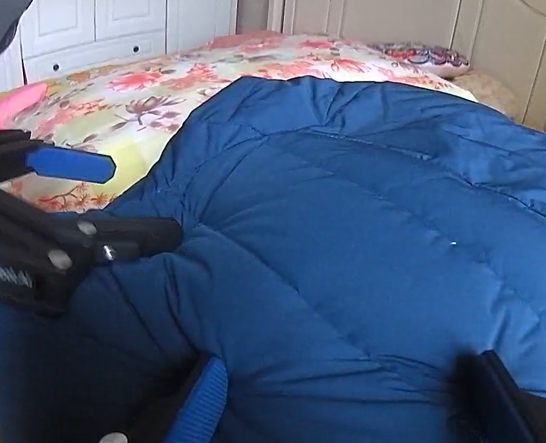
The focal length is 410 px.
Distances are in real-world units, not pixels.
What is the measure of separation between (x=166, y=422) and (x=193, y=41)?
2470 millimetres

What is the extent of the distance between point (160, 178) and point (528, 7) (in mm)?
1279

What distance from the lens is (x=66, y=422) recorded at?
10.0 cm

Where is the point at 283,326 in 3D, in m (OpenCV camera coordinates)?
(0.003, 0.032, 0.121)

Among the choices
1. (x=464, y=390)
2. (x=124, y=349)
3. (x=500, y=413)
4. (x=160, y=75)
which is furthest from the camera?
(x=160, y=75)

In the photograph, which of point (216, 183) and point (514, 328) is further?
point (216, 183)

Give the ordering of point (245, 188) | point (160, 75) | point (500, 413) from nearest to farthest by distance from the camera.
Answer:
point (500, 413)
point (245, 188)
point (160, 75)

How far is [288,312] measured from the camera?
0.125 metres

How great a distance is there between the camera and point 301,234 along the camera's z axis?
0.152 metres

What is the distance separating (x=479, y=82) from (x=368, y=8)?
66.7 cm

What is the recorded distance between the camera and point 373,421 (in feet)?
0.310

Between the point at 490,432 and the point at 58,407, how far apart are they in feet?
0.405

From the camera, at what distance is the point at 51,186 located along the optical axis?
0.310m

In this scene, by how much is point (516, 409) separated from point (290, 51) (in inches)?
22.46

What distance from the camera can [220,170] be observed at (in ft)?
0.647

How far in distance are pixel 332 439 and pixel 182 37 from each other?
2448 mm

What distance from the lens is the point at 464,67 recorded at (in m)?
1.056

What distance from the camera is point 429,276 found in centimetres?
12.8

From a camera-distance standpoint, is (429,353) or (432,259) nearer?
(429,353)

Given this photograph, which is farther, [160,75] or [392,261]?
[160,75]

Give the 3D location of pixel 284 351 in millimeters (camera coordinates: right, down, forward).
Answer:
(3, 38, 115)

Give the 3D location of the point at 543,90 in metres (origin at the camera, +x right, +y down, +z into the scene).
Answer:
(0.794, -0.428, 0.999)

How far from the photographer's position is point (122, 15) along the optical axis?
1.924m
